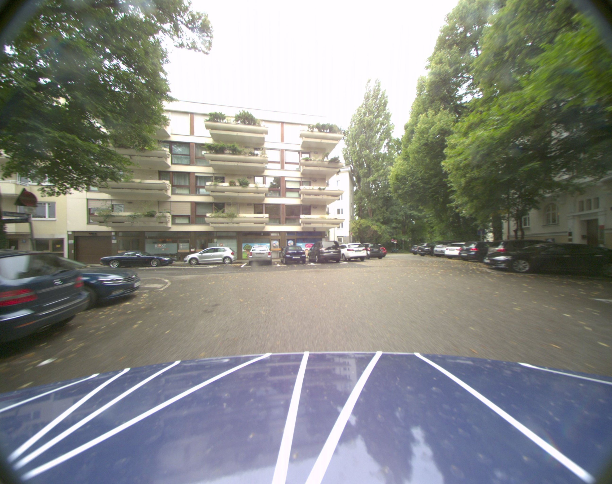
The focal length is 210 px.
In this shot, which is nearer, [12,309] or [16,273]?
[12,309]

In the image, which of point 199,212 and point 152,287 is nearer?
point 152,287

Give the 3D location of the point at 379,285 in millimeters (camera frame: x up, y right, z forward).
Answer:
(-1478, 2638, 7843)

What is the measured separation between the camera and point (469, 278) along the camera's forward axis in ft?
29.8

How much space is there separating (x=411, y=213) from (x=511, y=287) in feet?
123

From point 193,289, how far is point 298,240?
47.5 feet

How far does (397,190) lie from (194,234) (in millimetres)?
20478

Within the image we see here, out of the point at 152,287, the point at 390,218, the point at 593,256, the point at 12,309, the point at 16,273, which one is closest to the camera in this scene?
the point at 12,309

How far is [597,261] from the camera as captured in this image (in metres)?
9.09

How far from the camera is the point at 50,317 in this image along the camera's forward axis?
11.5 ft

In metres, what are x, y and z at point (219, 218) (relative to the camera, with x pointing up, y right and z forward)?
(2.28, -7.59, 18.68)

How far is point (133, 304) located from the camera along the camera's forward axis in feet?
20.5

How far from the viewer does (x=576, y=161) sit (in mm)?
9045

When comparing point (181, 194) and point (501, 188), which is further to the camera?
point (181, 194)

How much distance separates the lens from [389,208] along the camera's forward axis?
44.5m

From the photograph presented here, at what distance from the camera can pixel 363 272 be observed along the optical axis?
11.3m

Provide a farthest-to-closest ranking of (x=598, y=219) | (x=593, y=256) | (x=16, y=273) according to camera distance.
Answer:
(x=598, y=219) > (x=593, y=256) > (x=16, y=273)

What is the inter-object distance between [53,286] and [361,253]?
51.8ft

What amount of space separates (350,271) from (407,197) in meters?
14.0

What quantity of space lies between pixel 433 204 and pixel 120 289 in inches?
1151

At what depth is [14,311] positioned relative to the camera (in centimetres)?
304

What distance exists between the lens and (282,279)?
9703 millimetres

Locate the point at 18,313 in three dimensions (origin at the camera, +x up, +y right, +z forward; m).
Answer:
(-0.98, -4.12, 3.07)
